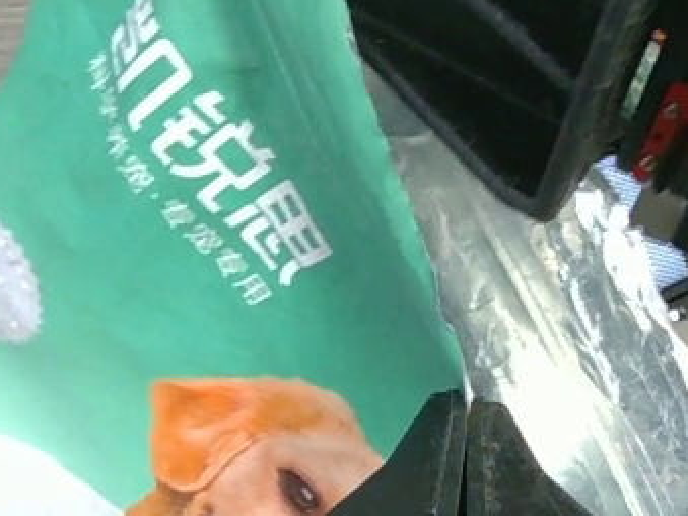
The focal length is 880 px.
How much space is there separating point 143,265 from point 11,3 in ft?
1.193

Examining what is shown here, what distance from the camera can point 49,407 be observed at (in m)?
0.229

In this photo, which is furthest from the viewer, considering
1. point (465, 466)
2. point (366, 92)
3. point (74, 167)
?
point (74, 167)

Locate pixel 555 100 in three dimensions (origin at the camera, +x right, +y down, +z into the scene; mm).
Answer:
(30, -22, 123)

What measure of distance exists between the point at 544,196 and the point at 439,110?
2.1 cm

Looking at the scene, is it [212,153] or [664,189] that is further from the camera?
[212,153]

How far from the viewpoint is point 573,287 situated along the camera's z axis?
0.139 meters

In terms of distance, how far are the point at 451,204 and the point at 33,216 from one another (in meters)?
0.100

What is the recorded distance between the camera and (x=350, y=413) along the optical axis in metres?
0.177

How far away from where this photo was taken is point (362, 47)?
138mm

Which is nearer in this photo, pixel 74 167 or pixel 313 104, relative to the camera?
pixel 313 104

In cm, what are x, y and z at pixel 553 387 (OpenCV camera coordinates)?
(3.5, 2.1, 14.2)

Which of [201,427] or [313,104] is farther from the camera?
[201,427]

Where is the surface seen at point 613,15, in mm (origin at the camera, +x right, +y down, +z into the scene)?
(32, -28, 100)

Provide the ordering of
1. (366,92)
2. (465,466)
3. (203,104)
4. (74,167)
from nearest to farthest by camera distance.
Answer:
1. (465,466)
2. (366,92)
3. (203,104)
4. (74,167)

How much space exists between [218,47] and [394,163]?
3.5cm

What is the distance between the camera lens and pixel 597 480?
14.4 cm

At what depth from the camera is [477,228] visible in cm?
14.1

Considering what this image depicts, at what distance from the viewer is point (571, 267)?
139 millimetres

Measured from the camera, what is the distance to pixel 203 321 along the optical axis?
185 mm

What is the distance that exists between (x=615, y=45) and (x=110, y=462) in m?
0.173

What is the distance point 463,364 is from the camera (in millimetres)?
143

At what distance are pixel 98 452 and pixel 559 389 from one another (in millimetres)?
133
